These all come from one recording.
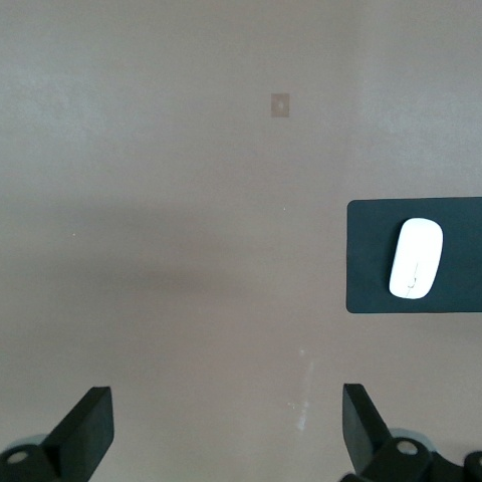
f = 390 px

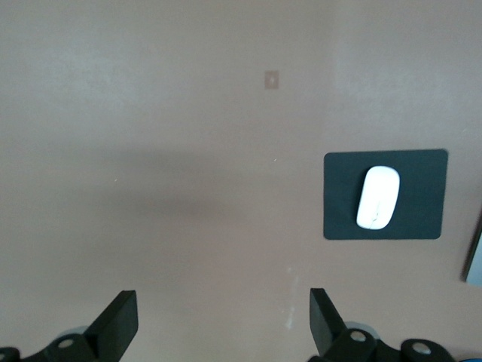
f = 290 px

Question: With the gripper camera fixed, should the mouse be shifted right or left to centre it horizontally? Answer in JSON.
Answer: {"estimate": "left"}

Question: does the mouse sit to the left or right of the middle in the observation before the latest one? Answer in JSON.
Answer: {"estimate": "right"}

